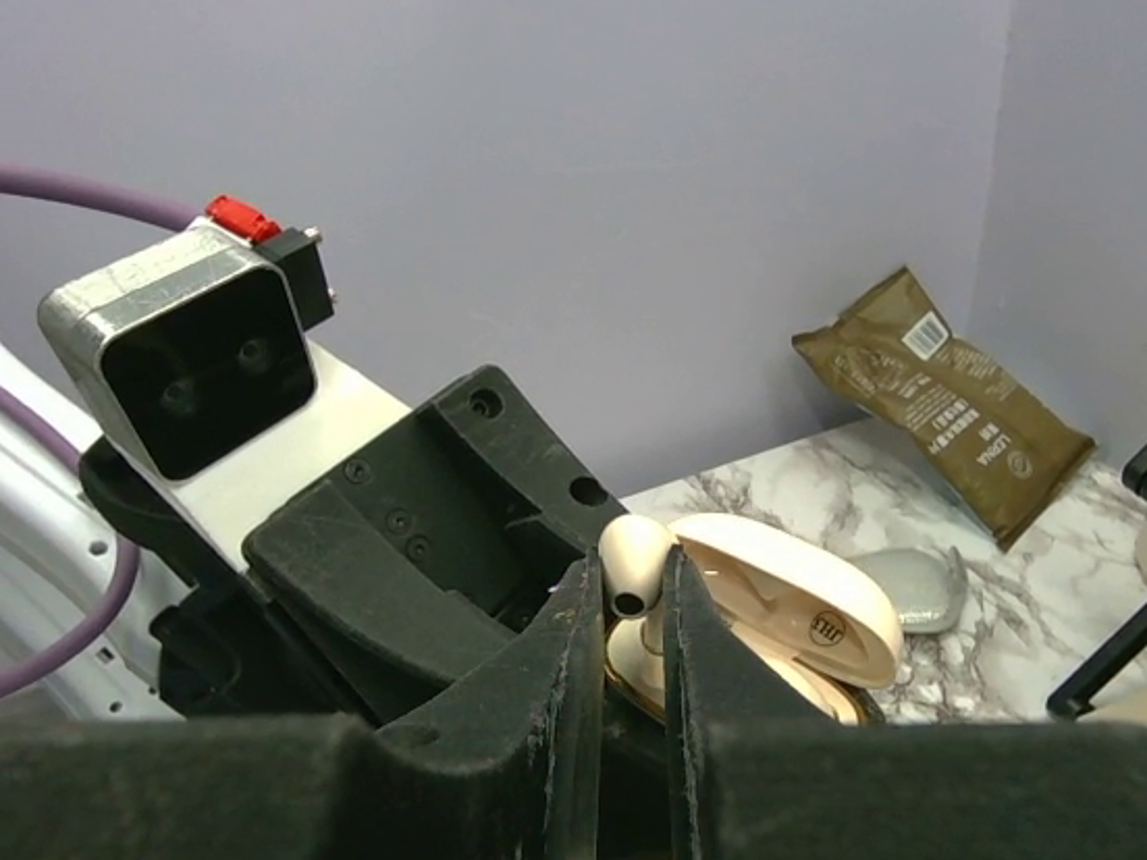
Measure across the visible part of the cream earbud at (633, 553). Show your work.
Physical size ~ 1.7 cm
Opposite edges: (615, 614), (644, 518)
Size in pixels = sqrt((644 - 615)**2 + (614 - 518)**2) = 100 px
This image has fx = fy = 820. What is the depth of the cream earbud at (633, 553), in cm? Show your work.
Distance = focal length * physical size / size in pixels = 820 * 1.7 / 100 = 13.9 cm
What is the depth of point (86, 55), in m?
0.500
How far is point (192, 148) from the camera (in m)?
0.548
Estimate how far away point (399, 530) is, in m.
0.189
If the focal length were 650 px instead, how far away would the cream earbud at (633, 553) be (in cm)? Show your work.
Distance = focal length * physical size / size in pixels = 650 * 1.7 / 100 = 11.1 cm
